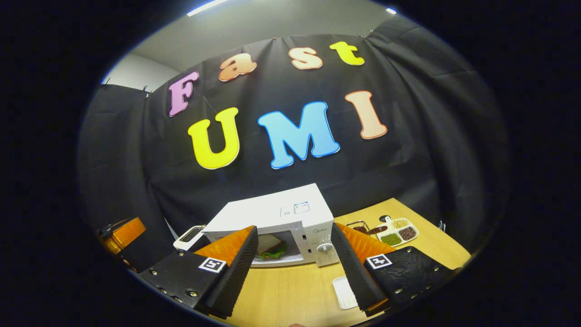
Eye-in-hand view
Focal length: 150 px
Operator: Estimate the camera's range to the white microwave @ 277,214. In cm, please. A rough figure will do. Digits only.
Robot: 41
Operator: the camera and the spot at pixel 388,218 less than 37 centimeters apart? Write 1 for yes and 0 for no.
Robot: 0
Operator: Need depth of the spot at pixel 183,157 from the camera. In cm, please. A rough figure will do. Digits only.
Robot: 64
